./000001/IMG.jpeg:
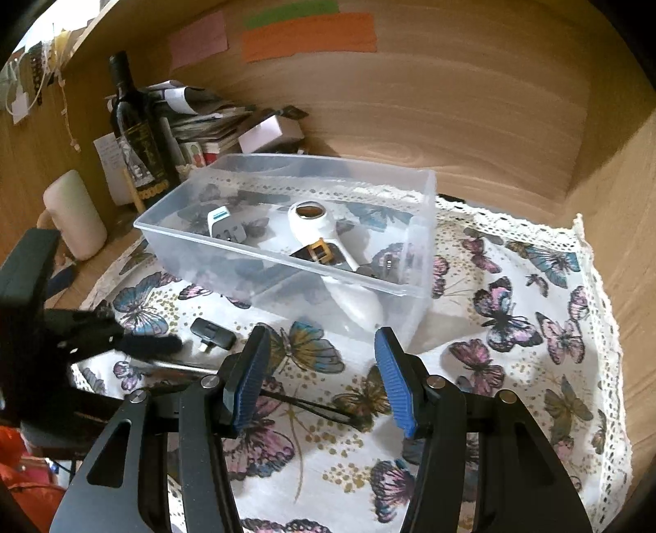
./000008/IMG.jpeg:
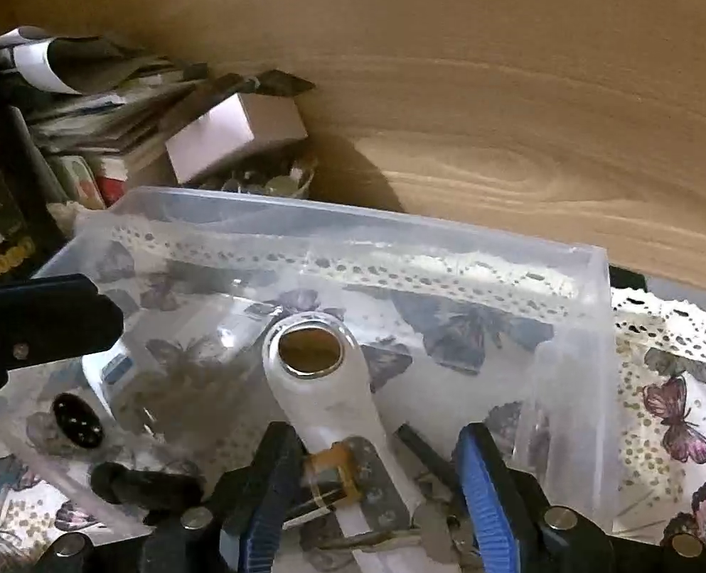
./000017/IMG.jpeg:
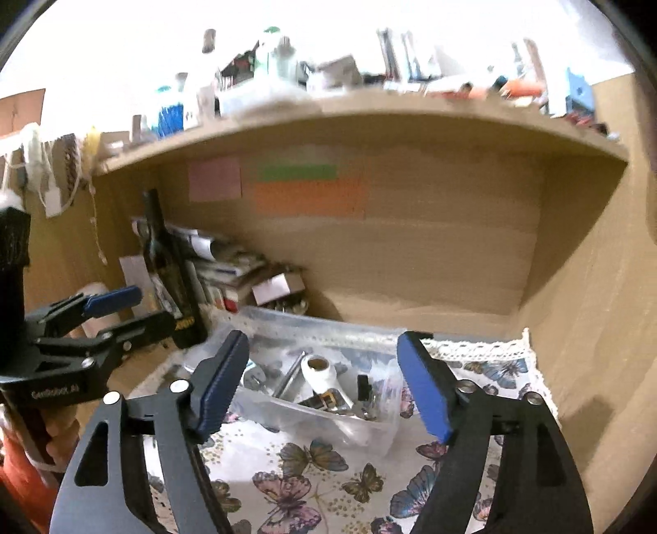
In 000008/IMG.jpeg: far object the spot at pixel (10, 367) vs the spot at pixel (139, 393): The spot at pixel (139, 393)
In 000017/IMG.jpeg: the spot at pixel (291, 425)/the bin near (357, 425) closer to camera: The bin near (357, 425)
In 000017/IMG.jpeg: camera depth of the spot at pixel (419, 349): 4 in
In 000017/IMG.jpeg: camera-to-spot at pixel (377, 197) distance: 15 in
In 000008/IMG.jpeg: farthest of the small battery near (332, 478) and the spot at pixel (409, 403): The spot at pixel (409, 403)
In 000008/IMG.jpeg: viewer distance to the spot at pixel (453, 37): 9 in
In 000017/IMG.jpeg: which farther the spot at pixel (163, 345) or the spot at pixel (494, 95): The spot at pixel (163, 345)
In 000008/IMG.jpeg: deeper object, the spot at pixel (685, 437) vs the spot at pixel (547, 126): The spot at pixel (547, 126)
